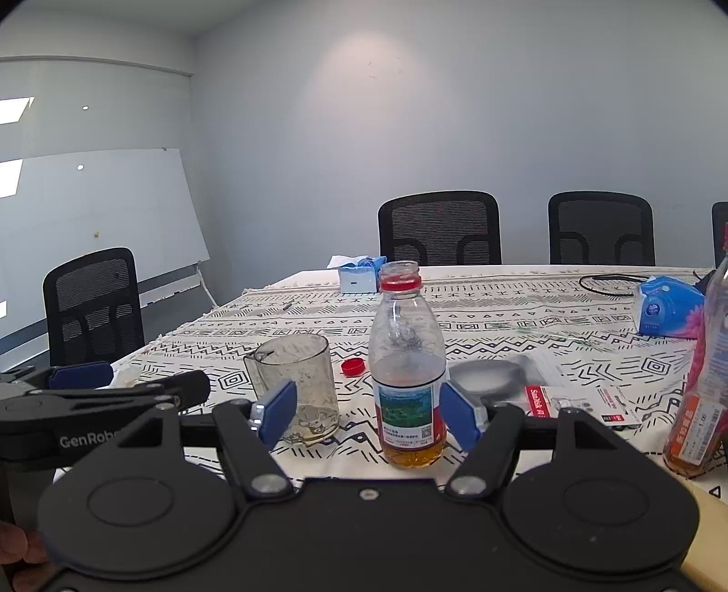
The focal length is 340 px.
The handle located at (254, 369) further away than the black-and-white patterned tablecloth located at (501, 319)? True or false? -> False.
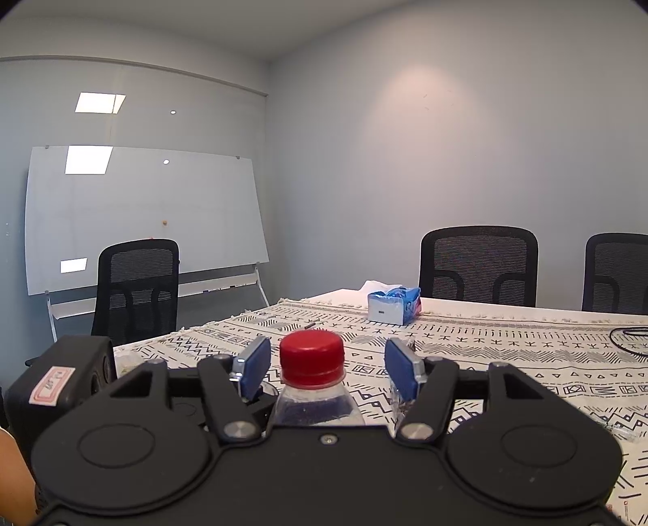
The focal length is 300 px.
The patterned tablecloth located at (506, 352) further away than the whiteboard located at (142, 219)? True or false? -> False.
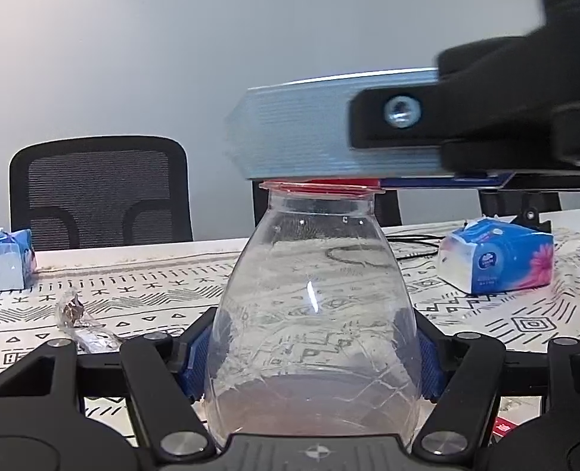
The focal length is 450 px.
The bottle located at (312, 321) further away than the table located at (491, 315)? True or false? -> False.
